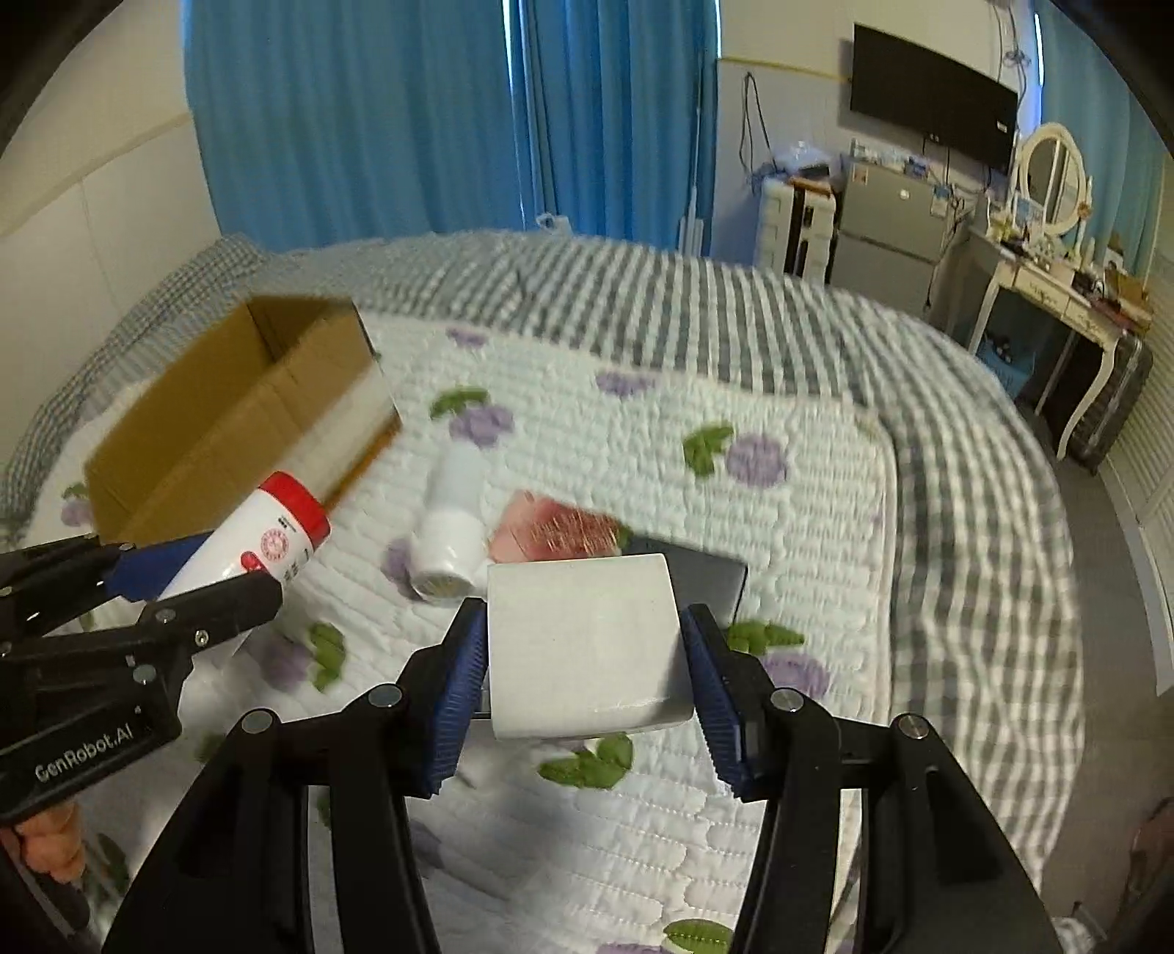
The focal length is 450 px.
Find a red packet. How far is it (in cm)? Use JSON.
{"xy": [540, 528], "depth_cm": 26.8}
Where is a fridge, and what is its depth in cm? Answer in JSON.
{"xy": [894, 216], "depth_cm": 106.1}
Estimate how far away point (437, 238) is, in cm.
52.5
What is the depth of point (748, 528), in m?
0.261
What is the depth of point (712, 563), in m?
0.221
